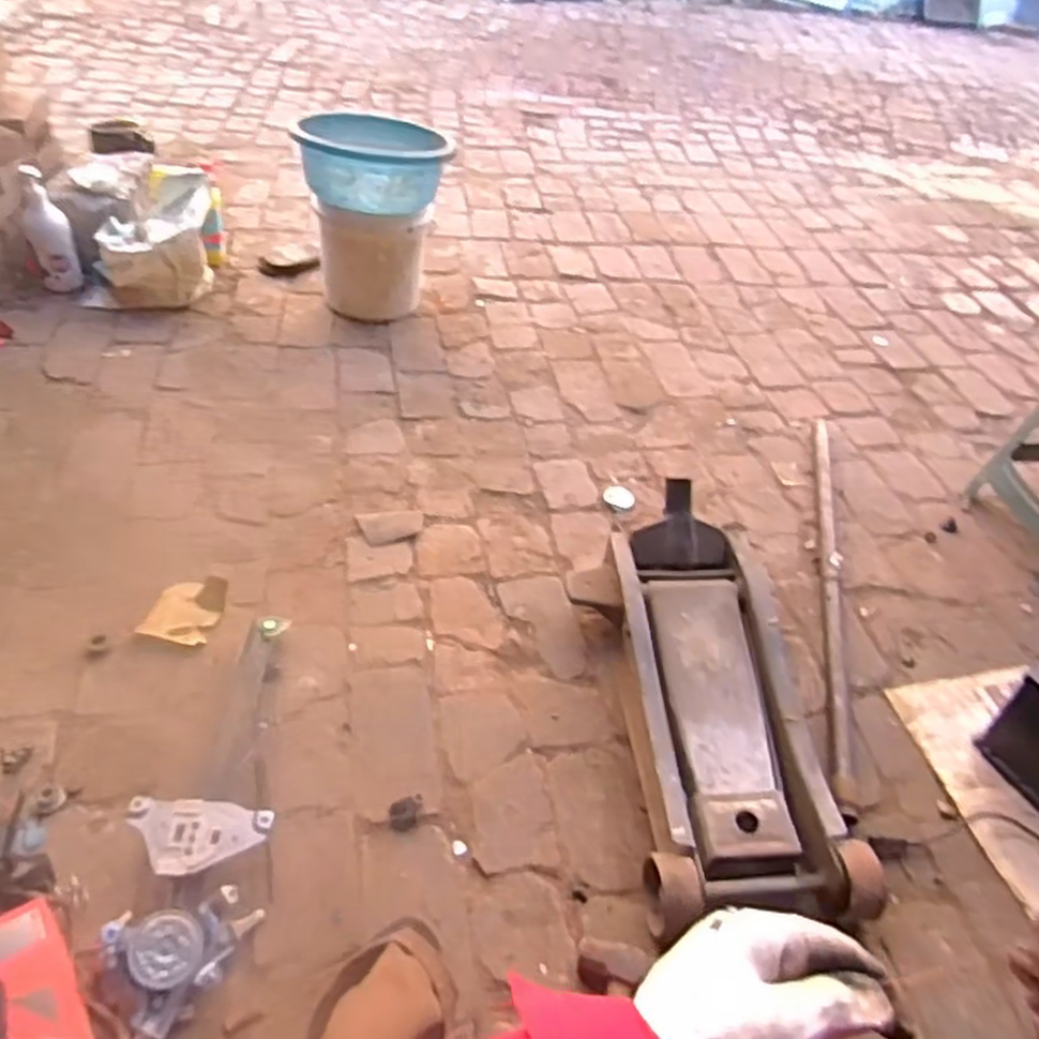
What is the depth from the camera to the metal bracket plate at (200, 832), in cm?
95.9
